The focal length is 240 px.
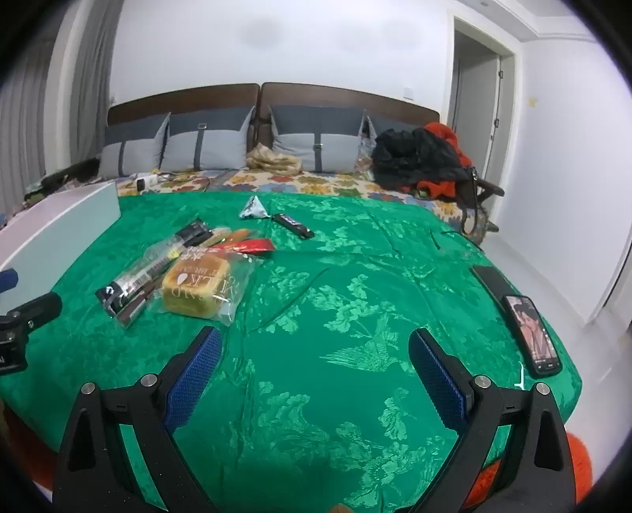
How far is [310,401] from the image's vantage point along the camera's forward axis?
0.615 ft

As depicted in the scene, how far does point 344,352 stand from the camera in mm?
239

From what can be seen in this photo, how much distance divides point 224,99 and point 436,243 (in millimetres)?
1520

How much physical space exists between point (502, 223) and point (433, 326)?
237.7 centimetres

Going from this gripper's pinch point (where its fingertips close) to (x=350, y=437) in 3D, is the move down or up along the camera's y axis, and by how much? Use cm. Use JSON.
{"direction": "down", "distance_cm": 10.8}

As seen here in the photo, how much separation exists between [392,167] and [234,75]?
1.202 metres

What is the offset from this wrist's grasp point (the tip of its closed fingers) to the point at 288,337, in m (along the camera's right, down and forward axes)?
(-0.027, 0.045, 0.120)

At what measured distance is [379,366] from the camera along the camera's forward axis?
22.5 centimetres

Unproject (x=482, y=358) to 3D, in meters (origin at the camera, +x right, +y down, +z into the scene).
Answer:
(0.208, 0.120, 0.228)

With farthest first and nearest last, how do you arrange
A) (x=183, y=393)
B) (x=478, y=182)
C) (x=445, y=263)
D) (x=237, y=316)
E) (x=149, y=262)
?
(x=478, y=182), (x=445, y=263), (x=149, y=262), (x=237, y=316), (x=183, y=393)

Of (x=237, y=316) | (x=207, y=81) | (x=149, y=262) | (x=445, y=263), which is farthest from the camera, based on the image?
(x=207, y=81)

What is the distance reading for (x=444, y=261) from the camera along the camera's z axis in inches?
16.71

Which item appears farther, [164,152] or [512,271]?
[512,271]

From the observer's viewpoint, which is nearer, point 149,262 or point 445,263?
point 149,262

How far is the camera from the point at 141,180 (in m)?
0.922

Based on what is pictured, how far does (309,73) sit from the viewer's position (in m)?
1.264

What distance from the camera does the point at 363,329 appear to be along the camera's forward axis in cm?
26.9

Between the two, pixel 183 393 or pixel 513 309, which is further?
pixel 513 309

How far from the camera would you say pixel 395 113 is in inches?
53.81

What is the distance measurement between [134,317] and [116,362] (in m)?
0.065

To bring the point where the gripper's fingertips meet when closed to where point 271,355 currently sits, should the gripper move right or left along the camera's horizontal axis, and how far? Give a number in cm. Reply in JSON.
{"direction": "left", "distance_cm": 4.2}

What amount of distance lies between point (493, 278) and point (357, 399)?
37.2 cm

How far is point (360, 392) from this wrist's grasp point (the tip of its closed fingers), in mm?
118

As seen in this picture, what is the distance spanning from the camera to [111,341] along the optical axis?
19.6cm

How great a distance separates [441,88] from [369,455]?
2.119m

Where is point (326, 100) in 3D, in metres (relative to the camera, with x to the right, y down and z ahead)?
(0.088, -1.030, 1.318)

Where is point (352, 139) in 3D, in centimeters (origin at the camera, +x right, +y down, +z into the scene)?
(23.8, -73.1, 131.5)
